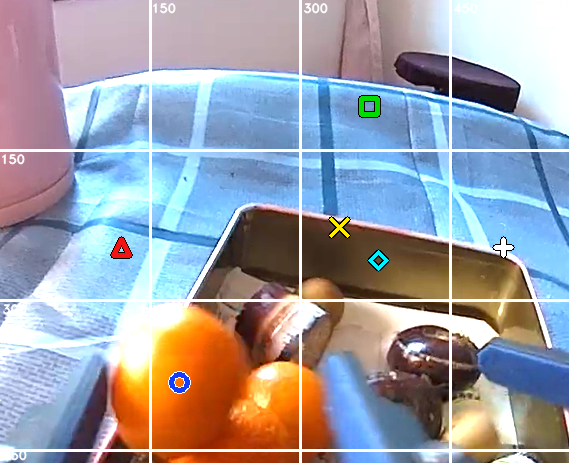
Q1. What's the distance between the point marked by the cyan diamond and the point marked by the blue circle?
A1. 15.8cm

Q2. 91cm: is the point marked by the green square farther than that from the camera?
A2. no

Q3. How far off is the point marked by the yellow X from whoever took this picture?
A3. 23.5cm

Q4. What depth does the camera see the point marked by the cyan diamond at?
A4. 24.2cm

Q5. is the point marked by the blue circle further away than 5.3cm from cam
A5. yes

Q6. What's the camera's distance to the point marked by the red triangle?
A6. 26.6cm

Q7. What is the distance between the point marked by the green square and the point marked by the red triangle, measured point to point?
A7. 25.1cm

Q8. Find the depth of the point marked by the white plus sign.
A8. 30.7cm

